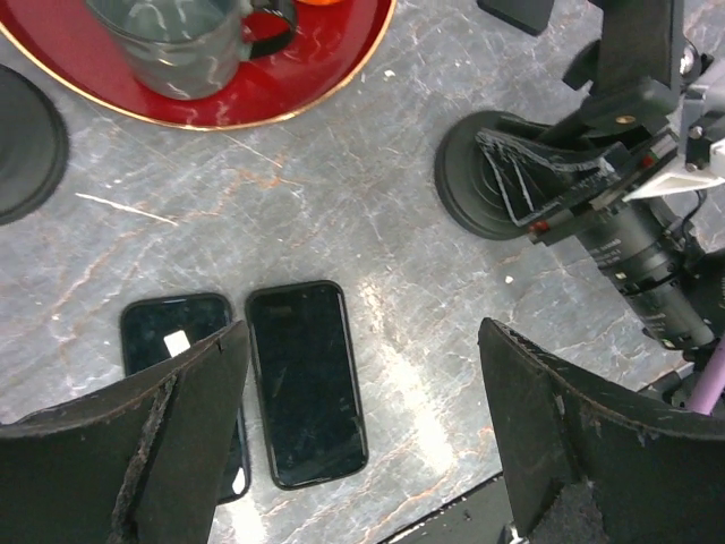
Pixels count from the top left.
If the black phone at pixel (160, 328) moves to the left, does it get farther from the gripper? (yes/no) yes
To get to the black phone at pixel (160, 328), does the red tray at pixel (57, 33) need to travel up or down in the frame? down
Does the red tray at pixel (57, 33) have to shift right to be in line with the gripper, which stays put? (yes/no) yes
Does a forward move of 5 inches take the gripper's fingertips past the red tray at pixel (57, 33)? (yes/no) no
